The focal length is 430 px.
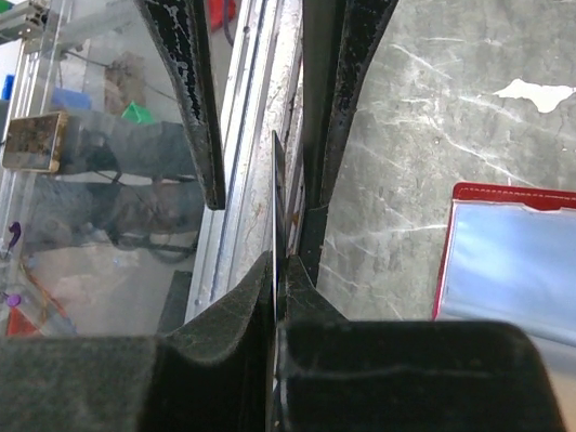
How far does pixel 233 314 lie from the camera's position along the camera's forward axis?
0.093 m

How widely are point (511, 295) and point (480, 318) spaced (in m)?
0.021

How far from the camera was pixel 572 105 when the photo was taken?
0.729 ft

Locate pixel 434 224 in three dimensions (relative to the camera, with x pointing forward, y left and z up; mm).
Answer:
(258, -90, -5)

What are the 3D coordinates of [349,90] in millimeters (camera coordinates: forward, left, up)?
(97, -14, 29)

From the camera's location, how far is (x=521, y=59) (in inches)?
9.47

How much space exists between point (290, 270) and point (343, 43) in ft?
0.215

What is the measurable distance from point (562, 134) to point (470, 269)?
0.286ft

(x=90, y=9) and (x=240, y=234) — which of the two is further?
(x=90, y=9)

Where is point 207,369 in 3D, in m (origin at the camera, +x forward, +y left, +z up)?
(0.044, 0.008, -0.016)

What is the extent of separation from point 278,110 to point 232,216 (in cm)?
9.4

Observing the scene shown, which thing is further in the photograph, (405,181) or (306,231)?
(306,231)

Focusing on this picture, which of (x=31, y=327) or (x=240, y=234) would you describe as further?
(x=31, y=327)

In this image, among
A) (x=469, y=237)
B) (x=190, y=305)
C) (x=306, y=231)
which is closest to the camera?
(x=469, y=237)

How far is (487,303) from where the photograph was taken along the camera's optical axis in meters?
0.227

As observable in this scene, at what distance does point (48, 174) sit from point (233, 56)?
361 millimetres

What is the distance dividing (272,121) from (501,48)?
17.2 centimetres

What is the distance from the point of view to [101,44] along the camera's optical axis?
55.9 cm

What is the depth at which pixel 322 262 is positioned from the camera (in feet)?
0.982

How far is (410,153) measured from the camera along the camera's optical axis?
273 millimetres

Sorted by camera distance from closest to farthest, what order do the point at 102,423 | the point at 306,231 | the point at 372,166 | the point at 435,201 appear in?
the point at 102,423 → the point at 435,201 → the point at 372,166 → the point at 306,231

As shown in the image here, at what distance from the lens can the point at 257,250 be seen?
336 millimetres

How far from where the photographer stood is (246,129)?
1.183 feet
